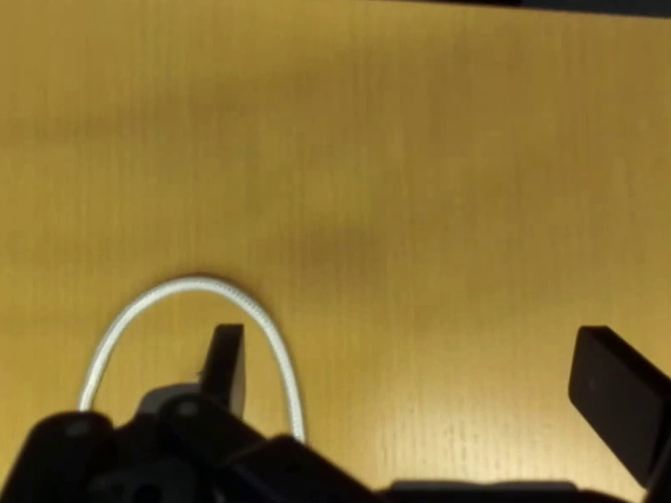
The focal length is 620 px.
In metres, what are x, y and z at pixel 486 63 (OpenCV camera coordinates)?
(0.074, -0.092, 0.309)

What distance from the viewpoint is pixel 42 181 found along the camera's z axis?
0.303 meters

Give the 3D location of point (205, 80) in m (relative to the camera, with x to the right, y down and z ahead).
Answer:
(-0.066, -0.087, 0.308)

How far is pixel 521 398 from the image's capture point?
11.58 inches

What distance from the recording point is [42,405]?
293 millimetres

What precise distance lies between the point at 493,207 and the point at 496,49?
0.078 m

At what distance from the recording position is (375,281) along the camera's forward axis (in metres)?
0.299

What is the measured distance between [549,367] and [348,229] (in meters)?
0.115

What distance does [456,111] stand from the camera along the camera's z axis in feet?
1.007

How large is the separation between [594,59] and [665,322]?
13.0cm

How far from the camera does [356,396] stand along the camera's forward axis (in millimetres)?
294

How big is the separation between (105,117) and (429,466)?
0.234 m

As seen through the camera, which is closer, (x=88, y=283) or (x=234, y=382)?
(x=234, y=382)

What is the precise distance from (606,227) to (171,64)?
0.228 meters

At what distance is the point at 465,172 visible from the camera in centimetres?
30.4

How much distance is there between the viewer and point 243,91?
0.308m

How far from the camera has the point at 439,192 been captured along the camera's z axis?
30.3 centimetres

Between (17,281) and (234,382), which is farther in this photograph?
(17,281)

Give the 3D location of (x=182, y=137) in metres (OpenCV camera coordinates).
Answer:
(-0.077, -0.057, 0.305)

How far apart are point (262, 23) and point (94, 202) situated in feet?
0.407

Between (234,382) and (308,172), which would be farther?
(308,172)
